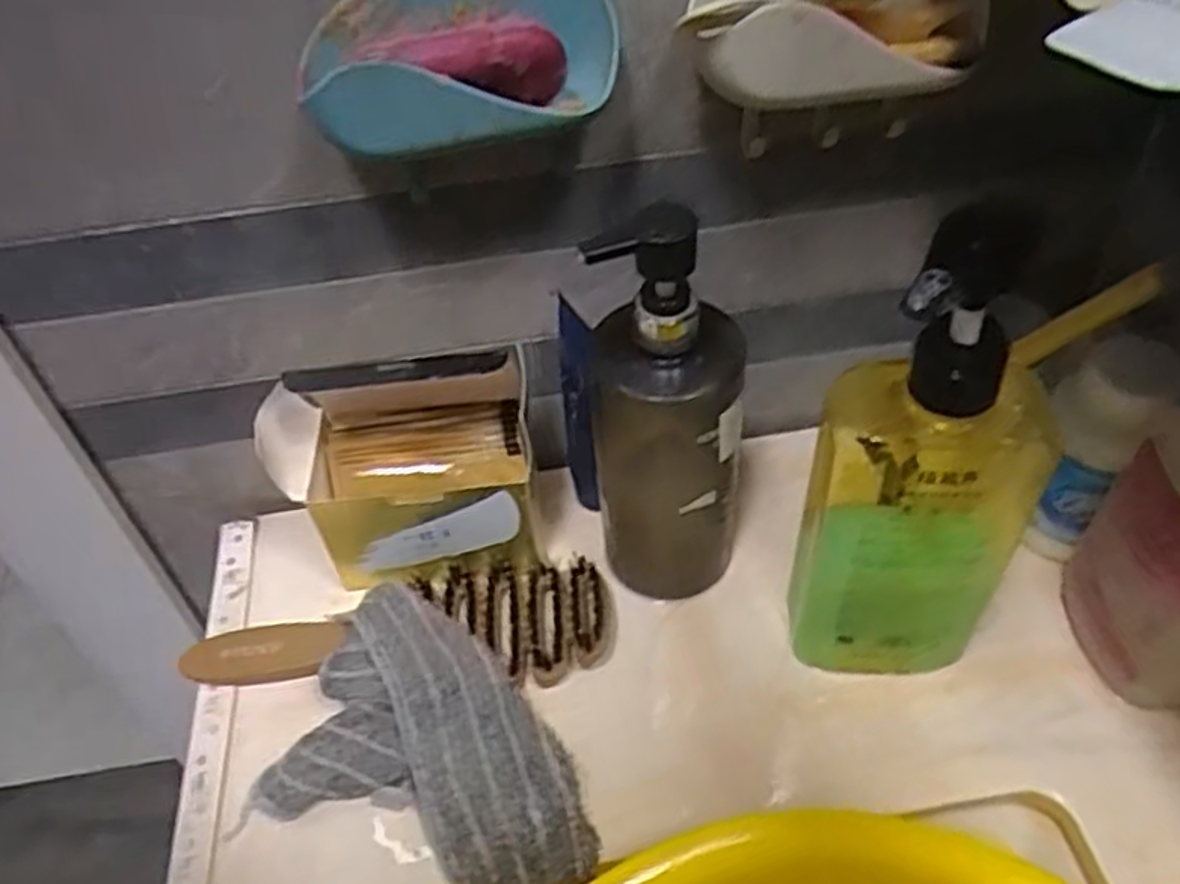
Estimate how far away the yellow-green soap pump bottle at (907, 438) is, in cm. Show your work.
Edge pixels: (984, 203), (895, 674)
Physical size parallel to the image plane ≈ 19.1 cm
Size in the image = sqrt((984 - 895)^2 + (674 - 203)^2) = 479 px
Focal length ≈ 940 px
Depth = focal length * physical size / size in the image = 940 * 19.1 / 479 = 37.5 cm
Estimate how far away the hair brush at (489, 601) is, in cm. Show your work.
Edge pixels: (179, 659), (614, 629)
Physical size parallel to the image plane ≈ 21.9 cm
Size in the image = sqrt((614 - 179)^2 + (659 - 629)^2) = 436 px
Depth = focal length * physical size / size in the image = 940 * 21.9 / 436 = 47.2 cm
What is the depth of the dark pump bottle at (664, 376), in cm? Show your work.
Edge pixels: (659, 200), (684, 597)
Physical size parallel to the image plane ≈ 18.1 cm
Size in the image = sqrt((684 - 659)^2 + (597 - 200)^2) = 398 px
Depth = focal length * physical size / size in the image = 940 * 18.1 / 398 = 42.7 cm
